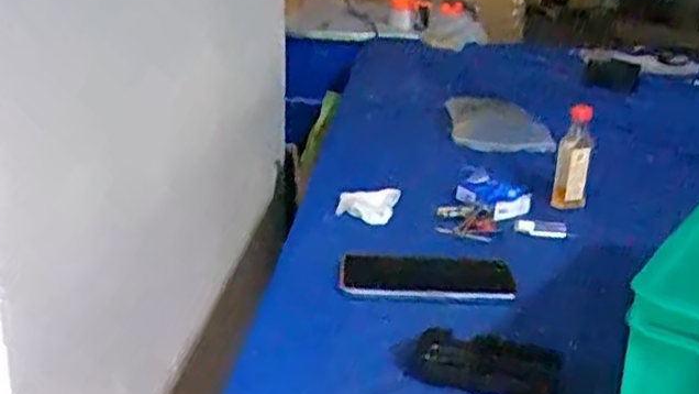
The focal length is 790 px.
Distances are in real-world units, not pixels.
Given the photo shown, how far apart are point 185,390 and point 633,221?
763 mm

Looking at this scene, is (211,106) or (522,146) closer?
(522,146)

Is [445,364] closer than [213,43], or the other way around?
[445,364]

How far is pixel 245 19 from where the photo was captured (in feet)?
4.133

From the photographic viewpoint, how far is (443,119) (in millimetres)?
1293

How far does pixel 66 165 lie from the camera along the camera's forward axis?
1.375 m

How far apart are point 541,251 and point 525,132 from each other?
314mm

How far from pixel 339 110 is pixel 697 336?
1179mm

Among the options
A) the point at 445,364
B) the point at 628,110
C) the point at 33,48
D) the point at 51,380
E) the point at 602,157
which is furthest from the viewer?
the point at 33,48

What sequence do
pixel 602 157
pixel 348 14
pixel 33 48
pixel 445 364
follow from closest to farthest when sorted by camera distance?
1. pixel 445 364
2. pixel 602 157
3. pixel 33 48
4. pixel 348 14

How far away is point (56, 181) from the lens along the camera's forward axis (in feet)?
4.481

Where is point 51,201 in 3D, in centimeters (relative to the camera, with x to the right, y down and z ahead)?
(-52.0, 0.9, 138.8)

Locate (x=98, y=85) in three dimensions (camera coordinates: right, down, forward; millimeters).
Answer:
(-423, -188, 1342)

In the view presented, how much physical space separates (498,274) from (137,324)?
0.771m

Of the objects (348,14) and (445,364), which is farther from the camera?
(348,14)

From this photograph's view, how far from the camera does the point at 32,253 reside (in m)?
1.364

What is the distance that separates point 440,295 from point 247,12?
2.228 ft

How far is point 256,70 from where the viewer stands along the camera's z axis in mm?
1408

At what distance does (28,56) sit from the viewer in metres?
1.388

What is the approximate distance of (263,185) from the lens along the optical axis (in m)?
1.468

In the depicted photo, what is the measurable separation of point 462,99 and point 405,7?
65.2 centimetres

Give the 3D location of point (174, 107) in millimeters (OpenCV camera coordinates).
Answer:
(-305, -156, 1381)

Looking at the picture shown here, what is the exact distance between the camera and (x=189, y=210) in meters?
1.442
